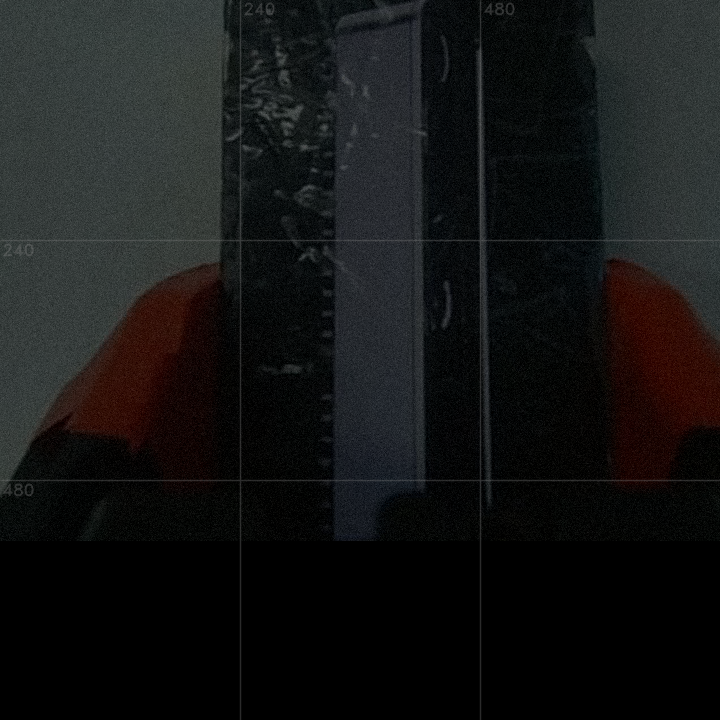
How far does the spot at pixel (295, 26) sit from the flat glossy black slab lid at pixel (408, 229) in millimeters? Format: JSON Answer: {"value_mm": 40}
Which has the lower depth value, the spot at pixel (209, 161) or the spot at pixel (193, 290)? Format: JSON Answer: {"value": "spot at pixel (193, 290)"}
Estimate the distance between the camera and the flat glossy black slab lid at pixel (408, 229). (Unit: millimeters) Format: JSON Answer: {"value_mm": 108}
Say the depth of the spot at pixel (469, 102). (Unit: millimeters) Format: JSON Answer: {"value_mm": 111}
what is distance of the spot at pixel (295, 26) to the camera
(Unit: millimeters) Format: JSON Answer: {"value_mm": 120}
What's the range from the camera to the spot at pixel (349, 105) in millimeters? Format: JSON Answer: {"value_mm": 115}
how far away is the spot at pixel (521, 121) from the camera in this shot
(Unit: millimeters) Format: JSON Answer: {"value_mm": 109}
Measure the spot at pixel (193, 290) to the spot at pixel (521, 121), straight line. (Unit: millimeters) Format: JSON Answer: {"value_mm": 58}
